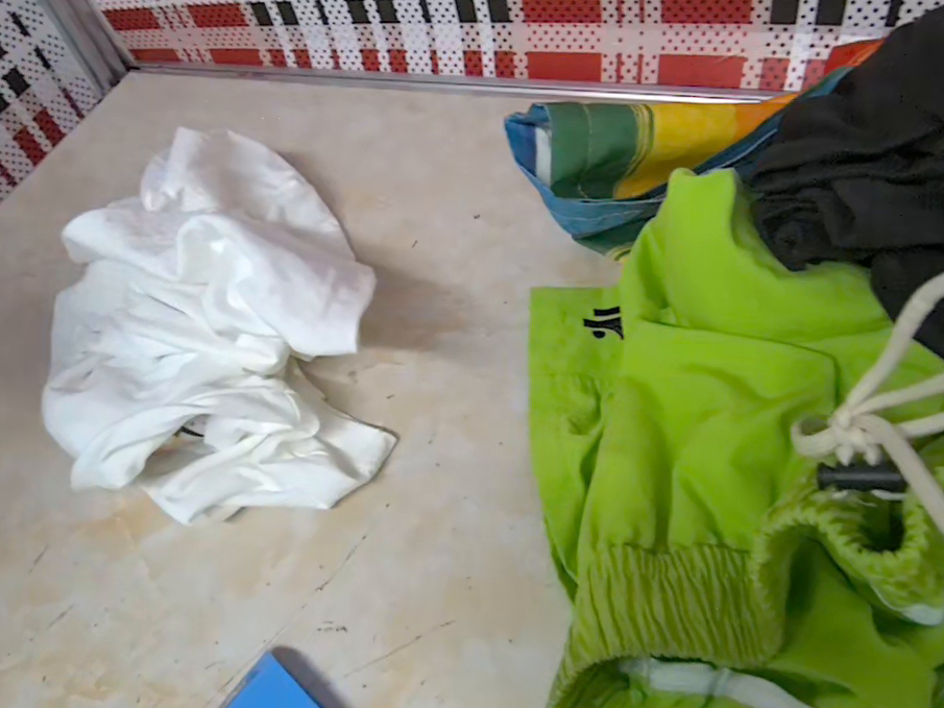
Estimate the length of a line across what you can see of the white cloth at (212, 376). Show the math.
True span ~ 25.4 cm
Edge pixels: (186, 129), (227, 516)
Span in pixels = sqrt((227 - 186)**2 + (516 - 129)**2) = 389 px
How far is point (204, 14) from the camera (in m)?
0.716
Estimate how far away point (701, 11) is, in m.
0.531
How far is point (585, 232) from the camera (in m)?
0.435
